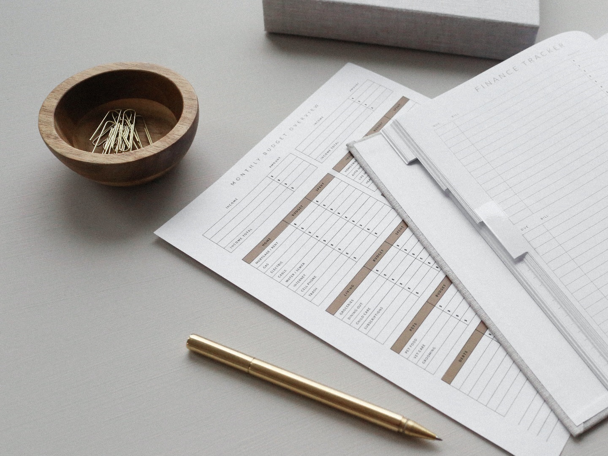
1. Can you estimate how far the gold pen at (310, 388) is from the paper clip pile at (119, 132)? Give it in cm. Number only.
18.5
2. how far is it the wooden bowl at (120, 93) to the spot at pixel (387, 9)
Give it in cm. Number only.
17.0
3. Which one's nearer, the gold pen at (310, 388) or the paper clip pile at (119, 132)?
gold pen
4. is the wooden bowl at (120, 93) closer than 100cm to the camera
yes
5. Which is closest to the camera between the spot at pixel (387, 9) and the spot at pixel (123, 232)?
spot at pixel (123, 232)
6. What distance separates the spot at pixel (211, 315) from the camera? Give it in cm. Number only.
42.1
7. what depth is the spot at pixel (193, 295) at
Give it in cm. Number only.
42.7
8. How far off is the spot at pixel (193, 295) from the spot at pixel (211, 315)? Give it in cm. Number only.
1.5
